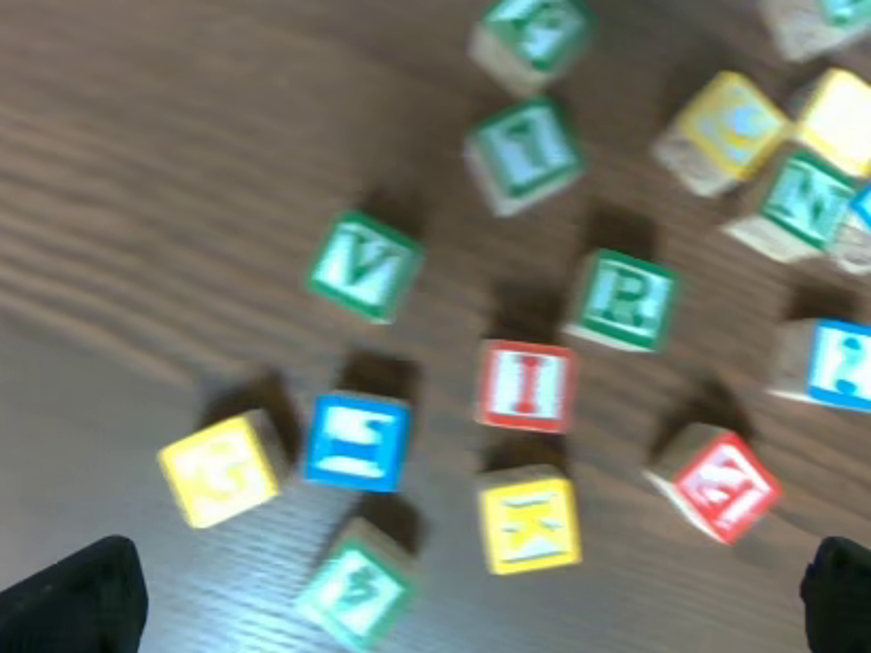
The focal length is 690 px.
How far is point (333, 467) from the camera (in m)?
0.235
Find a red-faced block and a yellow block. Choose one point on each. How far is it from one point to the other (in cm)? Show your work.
Red-faced block: pixel (528, 384), depth ≈ 24.0 cm
Yellow block: pixel (852, 121), depth ≈ 25.0 cm
Gap across the image ≈ 15.3 cm
Depth gap = 25.0 - 24.0 = 1.0 cm
Total distance = sqrt(gap across the image^2 + depth gap^2) = sqrt(15.3^2 + 1.0^2) = 15.3 cm
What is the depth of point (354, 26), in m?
0.269
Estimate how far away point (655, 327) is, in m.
0.244
